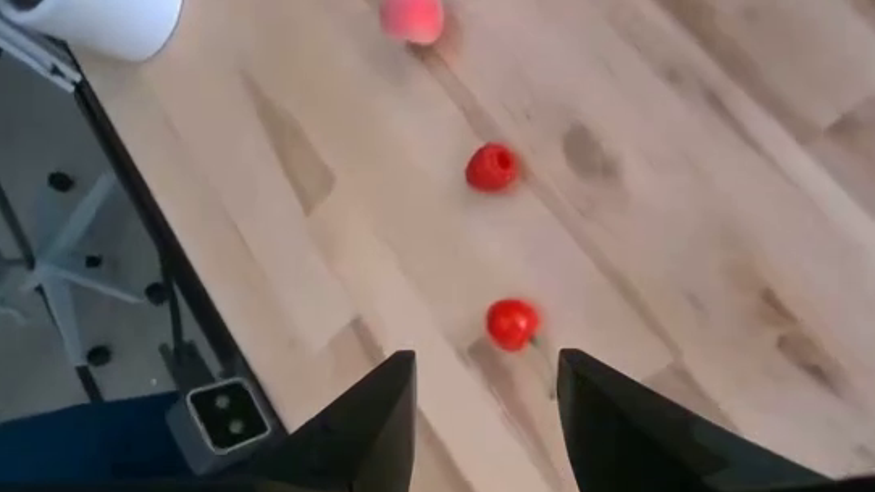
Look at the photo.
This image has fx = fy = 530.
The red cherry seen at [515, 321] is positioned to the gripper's right.
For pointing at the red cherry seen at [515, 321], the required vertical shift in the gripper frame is down.
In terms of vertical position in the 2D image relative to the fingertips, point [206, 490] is further down.
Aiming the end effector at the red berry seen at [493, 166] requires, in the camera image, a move up.
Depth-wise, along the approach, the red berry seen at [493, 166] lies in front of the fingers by 6.2 in.
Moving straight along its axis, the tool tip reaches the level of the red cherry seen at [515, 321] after 5.2 in.
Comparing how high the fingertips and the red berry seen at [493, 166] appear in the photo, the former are lower.
